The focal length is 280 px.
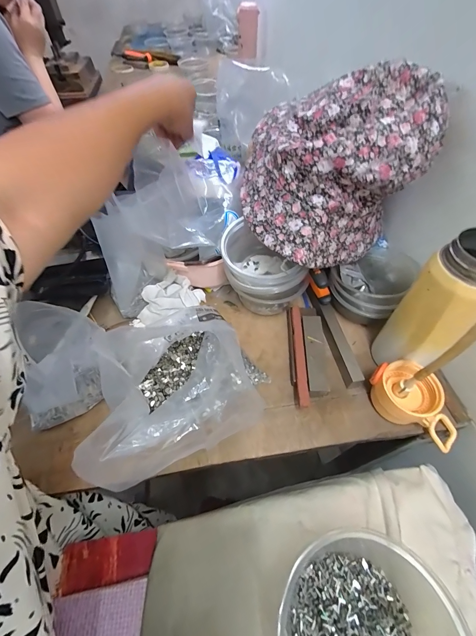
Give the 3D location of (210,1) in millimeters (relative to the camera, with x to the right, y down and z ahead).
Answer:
(-124, -1412, 1271)

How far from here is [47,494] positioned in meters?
0.30

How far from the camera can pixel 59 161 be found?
237 millimetres

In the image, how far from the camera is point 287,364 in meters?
0.39

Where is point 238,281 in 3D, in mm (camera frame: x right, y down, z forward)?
(0, -47, 369)

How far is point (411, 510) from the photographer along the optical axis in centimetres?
31.3

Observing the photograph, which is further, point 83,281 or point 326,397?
point 83,281

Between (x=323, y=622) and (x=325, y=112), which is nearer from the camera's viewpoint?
(x=323, y=622)

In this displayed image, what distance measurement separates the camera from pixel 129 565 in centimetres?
29.4

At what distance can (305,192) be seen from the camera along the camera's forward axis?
0.32m

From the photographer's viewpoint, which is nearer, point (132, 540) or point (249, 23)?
point (132, 540)

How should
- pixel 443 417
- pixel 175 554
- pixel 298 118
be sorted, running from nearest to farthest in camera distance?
pixel 175 554 < pixel 443 417 < pixel 298 118

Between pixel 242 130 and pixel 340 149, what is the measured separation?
389 mm

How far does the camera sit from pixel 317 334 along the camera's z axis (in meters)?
0.38

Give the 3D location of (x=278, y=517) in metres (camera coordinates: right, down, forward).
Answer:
(0.044, 0.218, 0.313)

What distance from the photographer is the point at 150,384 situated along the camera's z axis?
34.8 centimetres

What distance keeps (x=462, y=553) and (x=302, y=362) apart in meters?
0.25

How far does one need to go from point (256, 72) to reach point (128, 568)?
0.75 meters

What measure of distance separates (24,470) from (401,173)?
20.11 inches

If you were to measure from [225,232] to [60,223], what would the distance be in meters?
0.19

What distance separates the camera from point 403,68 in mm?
300

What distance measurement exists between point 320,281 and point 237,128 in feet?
1.33

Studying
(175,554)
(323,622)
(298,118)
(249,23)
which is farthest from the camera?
(249,23)
